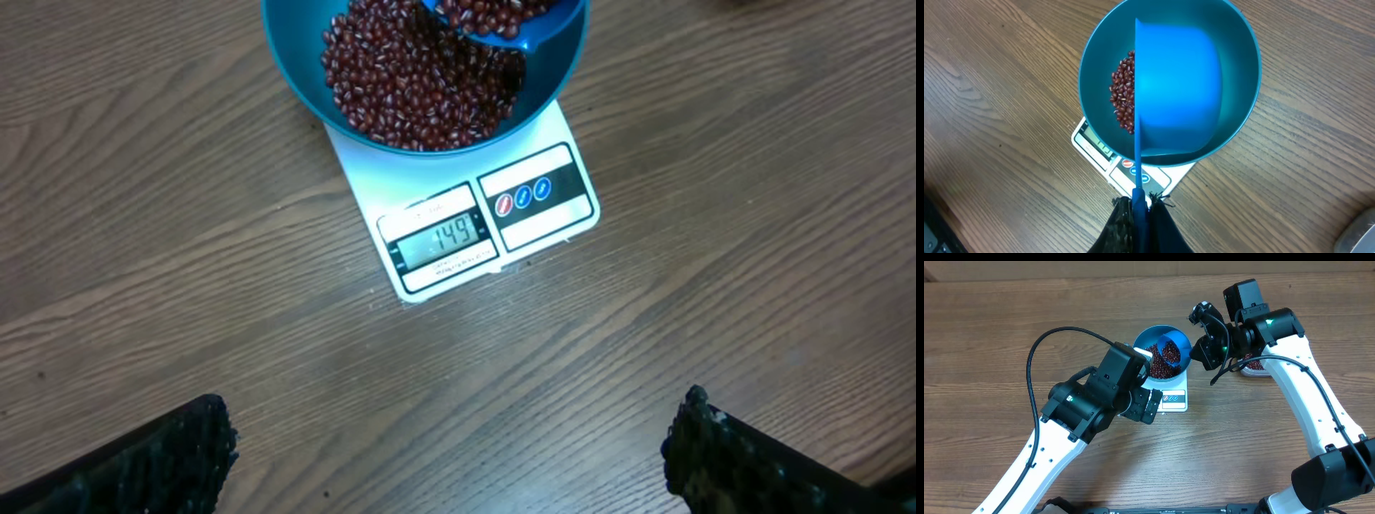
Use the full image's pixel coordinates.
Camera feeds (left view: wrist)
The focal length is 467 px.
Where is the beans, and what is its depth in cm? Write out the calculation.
Position in the image: (408, 93)
Endpoints: (323, 35), (498, 121)
Size in pixels = sqrt((498 - 323)^2 + (121 - 35)^2) = 195 px
Physical size ≈ 12.1 cm
Distance from the camera = focal length * physical size / size in pixels = 467 * 12.1 / 195 = 29.0 cm
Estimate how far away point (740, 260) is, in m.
0.34
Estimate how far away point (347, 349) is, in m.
0.33
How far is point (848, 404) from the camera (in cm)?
34.3
